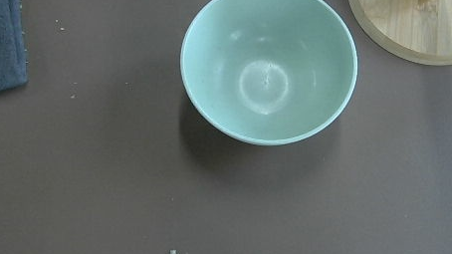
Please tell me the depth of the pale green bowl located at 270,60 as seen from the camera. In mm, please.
~396 mm

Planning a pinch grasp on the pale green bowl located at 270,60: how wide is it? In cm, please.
~13.2 cm

